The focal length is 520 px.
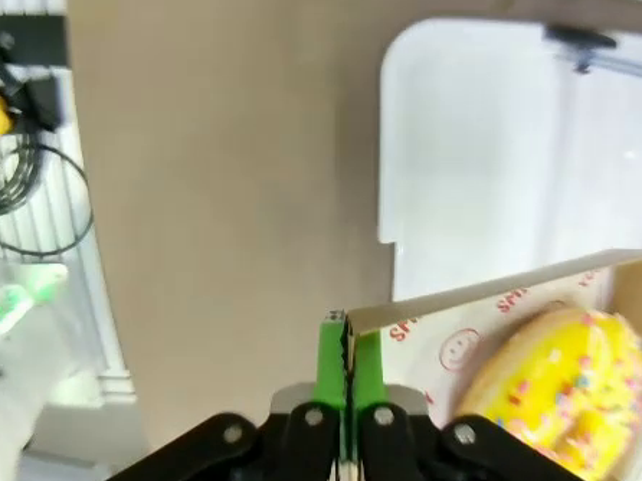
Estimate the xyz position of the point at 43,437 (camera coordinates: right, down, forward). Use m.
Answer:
(-1.072, 0.771, 1.733)

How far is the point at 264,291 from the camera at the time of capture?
0.477 metres

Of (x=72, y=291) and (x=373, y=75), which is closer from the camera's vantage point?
(x=373, y=75)

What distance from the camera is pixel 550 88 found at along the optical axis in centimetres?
39.9

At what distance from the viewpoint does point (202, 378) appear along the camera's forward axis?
519 millimetres

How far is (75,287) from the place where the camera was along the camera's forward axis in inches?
24.79

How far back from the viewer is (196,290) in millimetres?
474

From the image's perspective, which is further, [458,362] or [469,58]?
[469,58]

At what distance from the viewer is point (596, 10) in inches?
14.68

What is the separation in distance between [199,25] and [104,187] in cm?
16.2

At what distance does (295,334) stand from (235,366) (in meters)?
0.074

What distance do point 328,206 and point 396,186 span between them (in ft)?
0.207

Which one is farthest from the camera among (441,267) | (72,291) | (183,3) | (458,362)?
(72,291)

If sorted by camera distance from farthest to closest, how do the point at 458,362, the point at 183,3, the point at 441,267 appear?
the point at 441,267 → the point at 183,3 → the point at 458,362

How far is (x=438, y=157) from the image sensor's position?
0.422m

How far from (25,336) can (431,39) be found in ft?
1.851

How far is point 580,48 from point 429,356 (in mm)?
295

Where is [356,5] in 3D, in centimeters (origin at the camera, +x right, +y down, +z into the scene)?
(2.6, -17.9, 37.0)

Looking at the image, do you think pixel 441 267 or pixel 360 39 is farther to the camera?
pixel 441 267

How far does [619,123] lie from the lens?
413mm

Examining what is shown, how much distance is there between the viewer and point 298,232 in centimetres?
45.2

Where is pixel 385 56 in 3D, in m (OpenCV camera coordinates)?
(0.050, -0.143, 0.388)

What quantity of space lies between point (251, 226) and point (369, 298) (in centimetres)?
12.9
